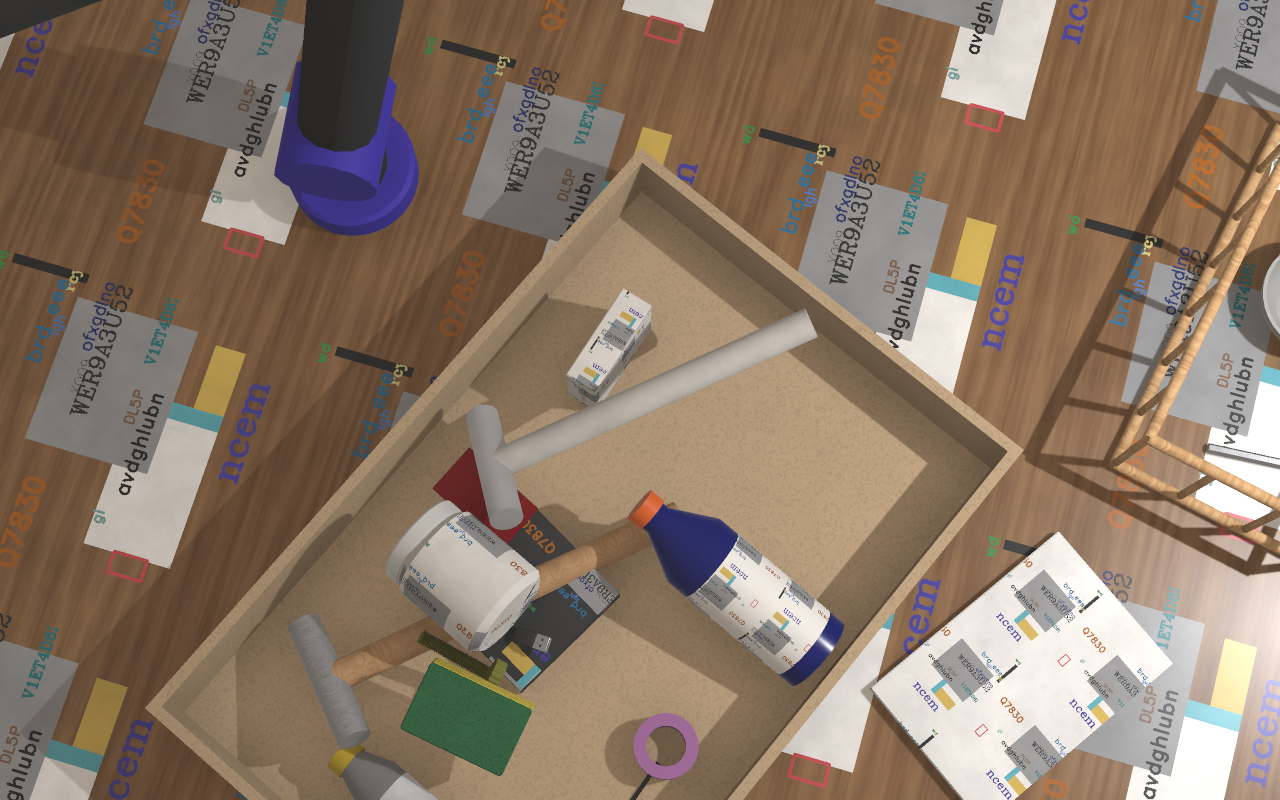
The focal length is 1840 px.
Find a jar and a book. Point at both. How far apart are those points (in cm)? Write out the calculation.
Jar: at (462, 575), depth ≈ 139.5 cm
Book: at (1021, 675), depth ≈ 149.6 cm
Gap in the image plane ≈ 45.5 cm
Depth gap = 149.6 - 139.5 = 10.1 cm
Distance = √(gap in the image plane² + depth gap²) = √(45.5² + 10.1²) = 46.6 cm
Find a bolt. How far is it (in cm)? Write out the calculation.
Position in the image: (464, 659)
Edge pixels: (421, 634), (503, 675)
Size in the image = √((503 - 421)² + (675 - 634)²) = 92 px
Actual size ≈ 7.3 cm
Depth = focal length × actual size / size in the image = 1840 × 7.3 / 92 = 146.0 cm
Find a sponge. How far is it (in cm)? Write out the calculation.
Position in the image: (467, 716)
Edge pixels: (417, 692), (518, 740)
Size in the image = √((518 - 417)² + (740 - 692)²) = 112 px
Actual size ≈ 8.6 cm
Depth = focal length × actual size / size in the image = 1840 × 8.6 / 112 = 141.3 cm
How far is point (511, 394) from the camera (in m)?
1.555
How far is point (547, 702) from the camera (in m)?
1.497
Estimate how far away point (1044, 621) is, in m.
1.506
